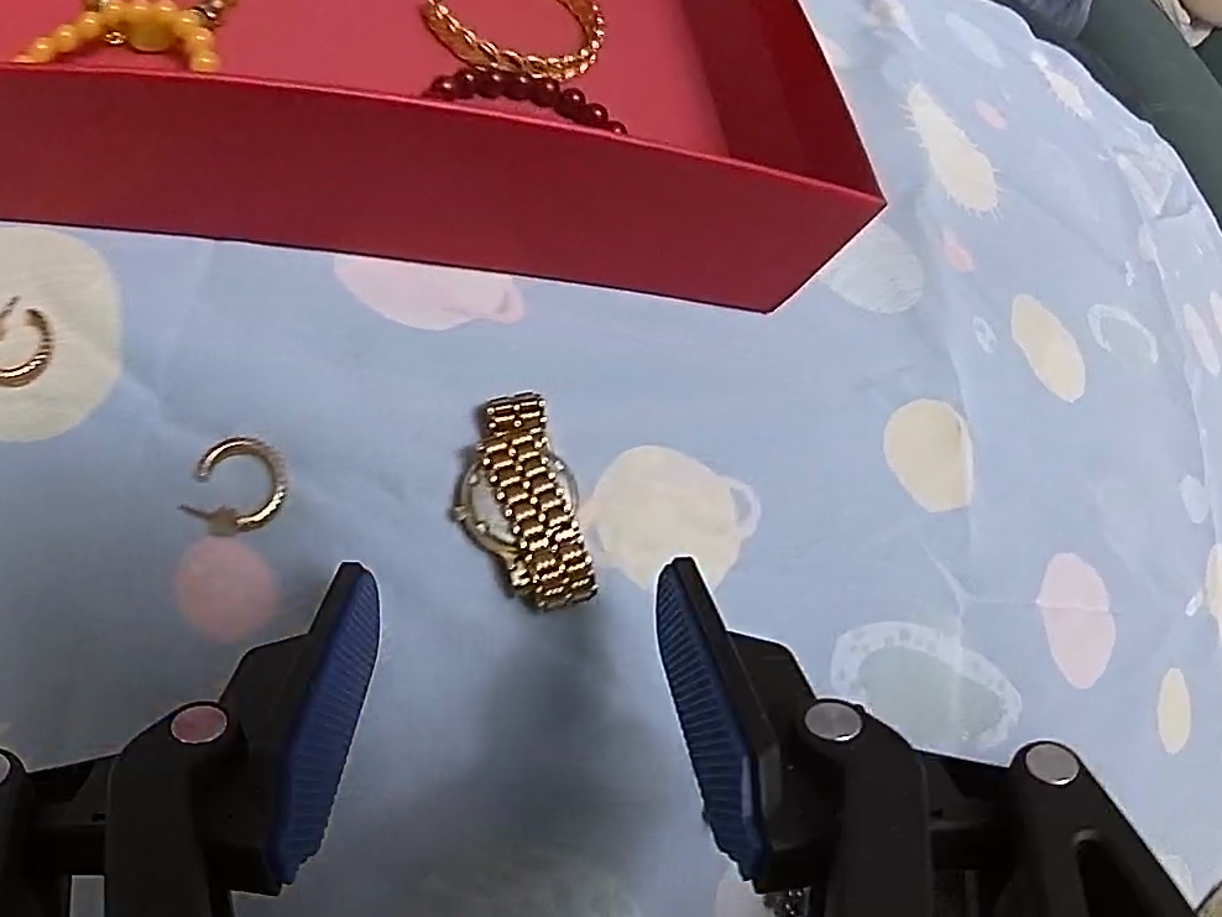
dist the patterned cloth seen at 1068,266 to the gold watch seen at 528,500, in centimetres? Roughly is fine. Roughly 29 cm in a straight line.
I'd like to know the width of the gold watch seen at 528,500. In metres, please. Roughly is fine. Something like 0.02 m.
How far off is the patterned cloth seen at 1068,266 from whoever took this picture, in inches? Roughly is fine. The patterned cloth seen at 1068,266 sits about 11 in away.
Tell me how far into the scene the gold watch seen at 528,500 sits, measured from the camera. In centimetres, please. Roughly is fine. Close to 14 cm.
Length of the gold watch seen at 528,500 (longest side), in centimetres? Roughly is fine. close to 4 cm
